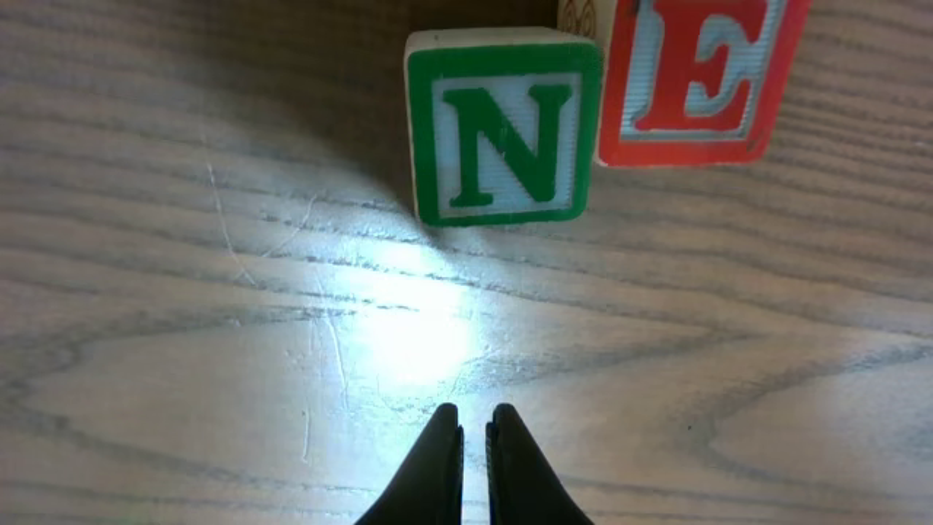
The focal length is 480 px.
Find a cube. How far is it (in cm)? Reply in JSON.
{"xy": [503, 82], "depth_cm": 6.9}
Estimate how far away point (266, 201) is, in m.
0.107
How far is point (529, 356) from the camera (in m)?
0.138
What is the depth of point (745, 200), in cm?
11.9
